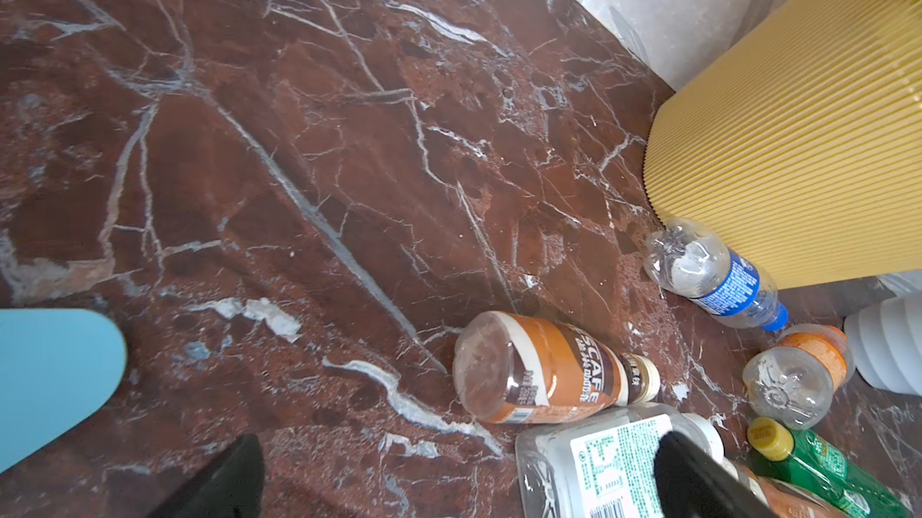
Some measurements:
Q: To slide the yellow bin seen at [822, 144] toward the centre of the photo, which side of it should you push on, left or right?
A: Right.
Q: Which way, right or left, should you tell someone standing in front of the camera and facing it to turn so the green bottle seen at [806, 463] is straight ahead?
A: Left.
Q: Swinging the camera left or right would put the yellow bin seen at [822, 144] closer to the centre of view. Which is it?
A: Right.
